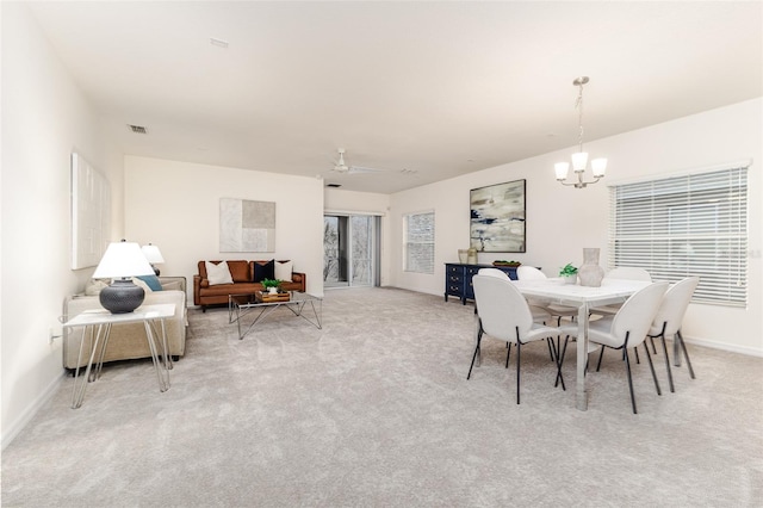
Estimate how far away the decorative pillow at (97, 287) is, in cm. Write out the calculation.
Opposite edges: (86, 284), (108, 284)
Actual size ≈ 20.3 cm
Apparent size = 108 - 86 = 22 px
Focal length ≈ 350 px
Depth = focal length * actual size / apparent size = 350 * 20.3 / 22 = 323.0 cm
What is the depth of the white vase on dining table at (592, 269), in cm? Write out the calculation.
Opposite edges: (590, 247), (590, 287)
Actual size ≈ 32.5 cm
Apparent size = 287 - 247 = 40 px
Depth = focal length * actual size / apparent size = 350 * 32.5 / 40 = 284.4 cm
